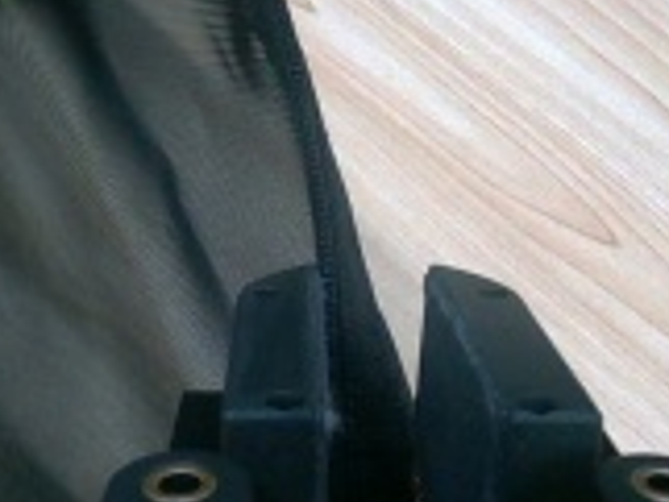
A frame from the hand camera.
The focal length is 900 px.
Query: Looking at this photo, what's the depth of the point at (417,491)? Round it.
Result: 4 inches
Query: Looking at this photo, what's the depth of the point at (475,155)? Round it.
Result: 9 inches
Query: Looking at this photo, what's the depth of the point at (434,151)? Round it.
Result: 9 inches
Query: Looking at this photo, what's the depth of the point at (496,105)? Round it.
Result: 9 inches
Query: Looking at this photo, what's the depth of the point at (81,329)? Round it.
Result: 7 inches
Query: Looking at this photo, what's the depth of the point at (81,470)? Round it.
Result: 6 inches
